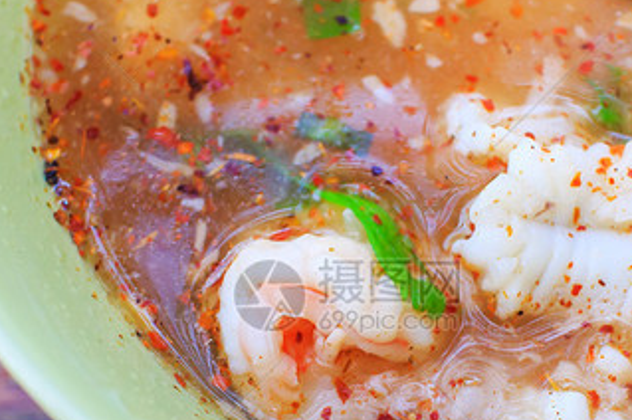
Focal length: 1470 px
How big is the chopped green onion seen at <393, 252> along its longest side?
26 mm
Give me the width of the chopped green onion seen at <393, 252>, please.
6 mm
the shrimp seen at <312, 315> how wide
27 mm
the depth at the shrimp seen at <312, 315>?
233 mm
